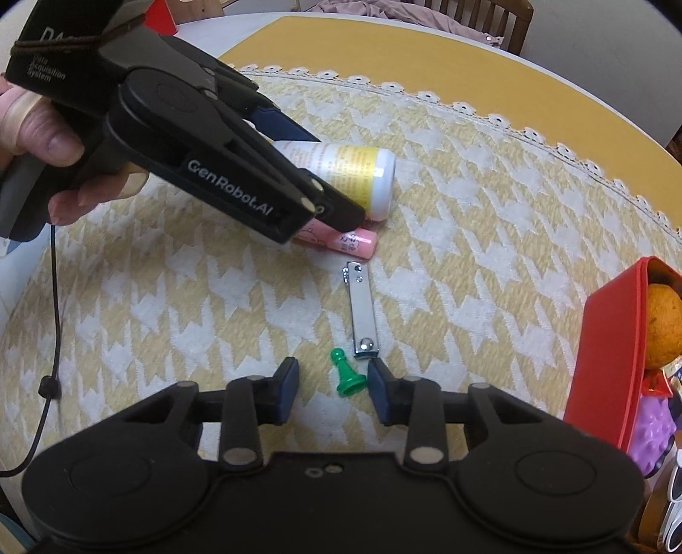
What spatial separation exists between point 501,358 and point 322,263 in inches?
4.85

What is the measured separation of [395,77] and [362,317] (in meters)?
0.25

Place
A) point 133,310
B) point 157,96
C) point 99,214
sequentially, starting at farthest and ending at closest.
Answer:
point 99,214, point 133,310, point 157,96

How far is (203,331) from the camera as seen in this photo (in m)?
0.19

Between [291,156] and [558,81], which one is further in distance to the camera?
[558,81]

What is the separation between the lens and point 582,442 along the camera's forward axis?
0.05 metres

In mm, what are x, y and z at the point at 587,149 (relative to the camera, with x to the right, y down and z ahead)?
(252, -142, 218)

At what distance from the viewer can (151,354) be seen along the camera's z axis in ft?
0.60

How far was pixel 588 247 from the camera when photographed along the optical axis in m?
0.18

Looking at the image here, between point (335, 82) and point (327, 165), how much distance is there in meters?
0.17

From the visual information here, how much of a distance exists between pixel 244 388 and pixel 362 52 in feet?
1.22

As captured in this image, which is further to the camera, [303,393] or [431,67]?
[431,67]

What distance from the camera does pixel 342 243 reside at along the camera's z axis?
187mm

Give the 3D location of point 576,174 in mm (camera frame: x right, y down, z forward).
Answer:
(217, -105, 209)

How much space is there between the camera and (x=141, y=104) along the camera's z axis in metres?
0.07

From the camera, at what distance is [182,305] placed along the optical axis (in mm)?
194

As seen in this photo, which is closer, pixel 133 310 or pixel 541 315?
pixel 541 315

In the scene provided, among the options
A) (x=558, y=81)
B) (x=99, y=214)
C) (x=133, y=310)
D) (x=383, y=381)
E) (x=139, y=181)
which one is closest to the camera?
(x=383, y=381)

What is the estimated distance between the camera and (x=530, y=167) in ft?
0.70

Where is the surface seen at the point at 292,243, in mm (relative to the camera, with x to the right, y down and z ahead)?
(-27, -31, 203)

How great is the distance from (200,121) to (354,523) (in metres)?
0.11

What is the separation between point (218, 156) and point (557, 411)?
215mm

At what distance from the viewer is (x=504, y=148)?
0.727 ft
